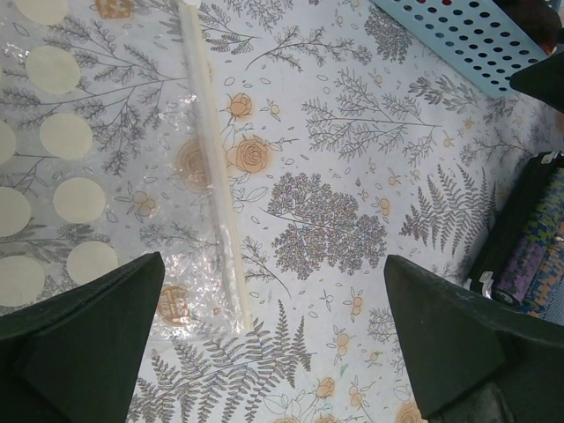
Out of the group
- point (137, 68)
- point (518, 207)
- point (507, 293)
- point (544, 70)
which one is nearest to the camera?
point (137, 68)

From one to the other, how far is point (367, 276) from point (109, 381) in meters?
0.28

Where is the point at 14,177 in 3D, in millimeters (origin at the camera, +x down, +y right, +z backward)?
(-21, -165, -229)

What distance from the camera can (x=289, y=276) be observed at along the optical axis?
31.7 cm

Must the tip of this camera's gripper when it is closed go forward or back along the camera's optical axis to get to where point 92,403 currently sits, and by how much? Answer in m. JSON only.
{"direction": "back", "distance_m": 0.056}

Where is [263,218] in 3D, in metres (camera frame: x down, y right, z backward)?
(0.005, -0.015, -0.306)

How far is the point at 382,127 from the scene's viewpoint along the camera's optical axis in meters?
0.36

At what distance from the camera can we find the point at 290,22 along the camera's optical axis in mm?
317

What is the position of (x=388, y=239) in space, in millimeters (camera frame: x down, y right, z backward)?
(27, 102, -366)

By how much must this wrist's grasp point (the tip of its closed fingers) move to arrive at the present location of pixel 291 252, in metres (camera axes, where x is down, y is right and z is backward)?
(0.014, 0.011, -0.168)

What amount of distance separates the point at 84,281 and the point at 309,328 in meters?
0.18

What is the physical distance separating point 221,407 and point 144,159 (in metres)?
0.20

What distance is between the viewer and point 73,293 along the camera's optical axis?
0.10m

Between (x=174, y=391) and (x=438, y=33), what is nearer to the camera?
(x=174, y=391)

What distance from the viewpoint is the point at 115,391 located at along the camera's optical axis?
0.349 ft

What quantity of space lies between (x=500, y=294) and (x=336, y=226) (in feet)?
0.66

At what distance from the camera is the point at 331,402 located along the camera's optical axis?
1.108ft

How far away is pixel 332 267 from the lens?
1.105ft

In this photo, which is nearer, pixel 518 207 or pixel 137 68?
pixel 137 68

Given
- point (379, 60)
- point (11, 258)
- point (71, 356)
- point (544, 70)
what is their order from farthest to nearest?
1. point (379, 60)
2. point (544, 70)
3. point (11, 258)
4. point (71, 356)

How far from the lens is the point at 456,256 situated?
411 mm

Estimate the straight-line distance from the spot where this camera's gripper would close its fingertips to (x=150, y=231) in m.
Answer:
0.15

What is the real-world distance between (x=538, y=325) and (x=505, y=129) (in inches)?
17.21

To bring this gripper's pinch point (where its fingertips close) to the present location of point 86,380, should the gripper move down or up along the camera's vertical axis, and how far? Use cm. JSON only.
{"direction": "down", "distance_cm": 2.1}

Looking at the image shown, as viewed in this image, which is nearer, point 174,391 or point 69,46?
point 69,46

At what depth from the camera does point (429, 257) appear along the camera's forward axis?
1.288 ft

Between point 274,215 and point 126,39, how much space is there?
6.54 inches
